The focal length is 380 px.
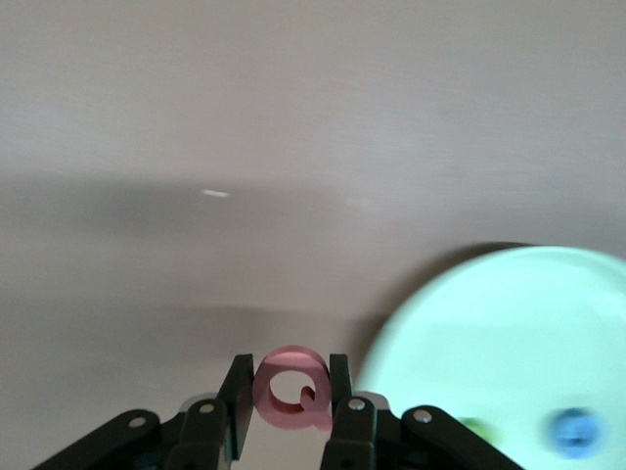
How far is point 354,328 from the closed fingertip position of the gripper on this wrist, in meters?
0.074

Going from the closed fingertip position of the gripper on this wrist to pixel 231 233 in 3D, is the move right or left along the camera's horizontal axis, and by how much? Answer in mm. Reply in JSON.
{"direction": "left", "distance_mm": 38}

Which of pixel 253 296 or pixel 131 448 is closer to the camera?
pixel 131 448

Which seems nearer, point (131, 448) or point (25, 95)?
point (131, 448)

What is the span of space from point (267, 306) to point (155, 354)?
74 millimetres

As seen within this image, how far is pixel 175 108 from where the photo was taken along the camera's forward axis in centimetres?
20.8

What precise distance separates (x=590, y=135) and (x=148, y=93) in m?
0.253

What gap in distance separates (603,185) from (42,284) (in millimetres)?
335

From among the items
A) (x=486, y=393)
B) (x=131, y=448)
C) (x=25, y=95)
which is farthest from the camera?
(x=486, y=393)

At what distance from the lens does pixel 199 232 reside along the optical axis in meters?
0.218

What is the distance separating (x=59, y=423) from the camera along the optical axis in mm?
231

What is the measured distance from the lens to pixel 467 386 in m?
0.234

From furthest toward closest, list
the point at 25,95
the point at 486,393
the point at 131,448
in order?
the point at 486,393, the point at 25,95, the point at 131,448

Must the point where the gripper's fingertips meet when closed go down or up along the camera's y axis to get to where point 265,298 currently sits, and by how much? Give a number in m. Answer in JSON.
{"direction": "up", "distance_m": 0.023}

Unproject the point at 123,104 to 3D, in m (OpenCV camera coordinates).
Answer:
(-0.105, -0.073, 0.206)

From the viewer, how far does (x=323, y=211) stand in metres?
0.219

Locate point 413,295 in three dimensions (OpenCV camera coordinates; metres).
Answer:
(0.059, 0.035, 0.227)

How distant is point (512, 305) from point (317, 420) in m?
0.145

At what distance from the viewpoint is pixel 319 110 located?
0.211m

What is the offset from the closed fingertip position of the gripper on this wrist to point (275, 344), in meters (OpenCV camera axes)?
(-0.013, 0.005, 0.065)

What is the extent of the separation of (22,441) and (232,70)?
0.257 meters

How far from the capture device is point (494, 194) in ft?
0.726

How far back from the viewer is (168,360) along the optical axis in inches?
8.96

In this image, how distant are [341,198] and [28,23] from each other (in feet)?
0.626

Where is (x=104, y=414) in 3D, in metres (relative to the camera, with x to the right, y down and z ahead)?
(-0.130, 0.110, 0.231)

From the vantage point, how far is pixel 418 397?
232 mm

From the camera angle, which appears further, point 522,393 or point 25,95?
point 522,393
